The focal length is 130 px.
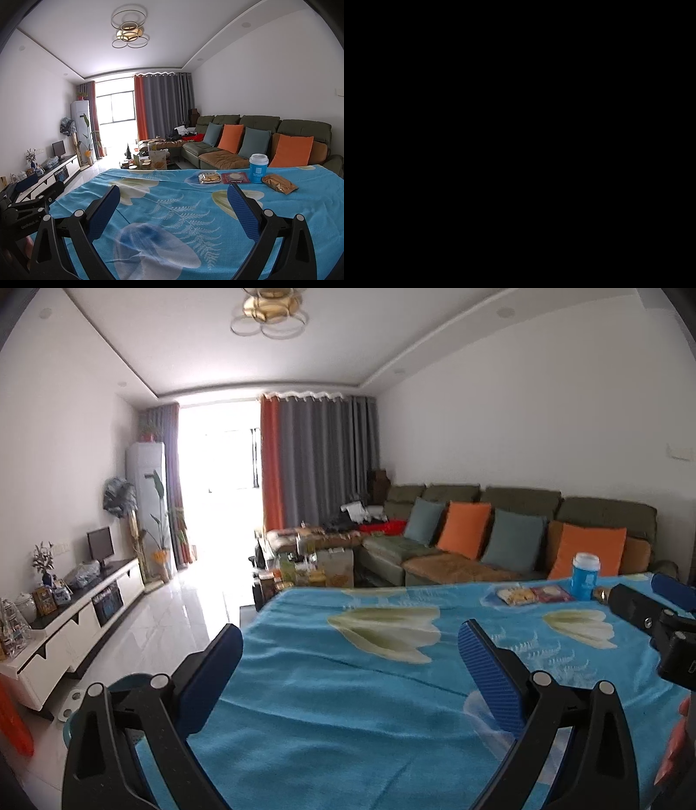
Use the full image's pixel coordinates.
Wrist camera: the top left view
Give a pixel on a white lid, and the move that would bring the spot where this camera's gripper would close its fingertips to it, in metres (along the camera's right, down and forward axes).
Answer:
(258, 159), offset (0.213, -0.011, 0.153)

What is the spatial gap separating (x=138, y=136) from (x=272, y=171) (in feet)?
10.780

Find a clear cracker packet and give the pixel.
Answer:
(210,178)

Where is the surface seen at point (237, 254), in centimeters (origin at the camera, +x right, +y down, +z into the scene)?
(8.7, 14.4, 12.2)

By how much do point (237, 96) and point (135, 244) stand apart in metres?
2.219

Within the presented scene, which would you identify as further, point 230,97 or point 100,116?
point 100,116

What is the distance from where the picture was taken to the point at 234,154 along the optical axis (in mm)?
1467

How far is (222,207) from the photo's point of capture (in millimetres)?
231

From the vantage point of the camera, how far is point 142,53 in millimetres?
2027

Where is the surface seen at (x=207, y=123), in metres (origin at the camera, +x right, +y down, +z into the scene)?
(0.648, -0.501, 2.475)

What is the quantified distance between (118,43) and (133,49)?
403 millimetres

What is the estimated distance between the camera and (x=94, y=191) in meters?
0.313

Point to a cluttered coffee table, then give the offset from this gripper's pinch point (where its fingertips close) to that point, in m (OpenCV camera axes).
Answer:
(150, 164), offset (-0.193, 0.088, 0.963)

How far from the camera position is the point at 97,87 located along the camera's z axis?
297.4cm

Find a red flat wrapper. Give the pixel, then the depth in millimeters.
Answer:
(235, 177), 335 millimeters

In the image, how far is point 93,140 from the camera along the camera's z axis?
2926 mm

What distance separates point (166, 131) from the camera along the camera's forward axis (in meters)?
3.494

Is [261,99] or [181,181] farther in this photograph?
[261,99]

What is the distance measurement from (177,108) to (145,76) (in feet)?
4.107

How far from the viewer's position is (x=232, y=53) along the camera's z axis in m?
1.633

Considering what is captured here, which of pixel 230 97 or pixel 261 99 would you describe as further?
pixel 230 97

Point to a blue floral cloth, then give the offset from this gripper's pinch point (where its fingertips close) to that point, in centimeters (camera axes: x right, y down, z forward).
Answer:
(172,215), offset (-0.4, 8.9, 9.9)

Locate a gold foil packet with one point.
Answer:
(279, 184)
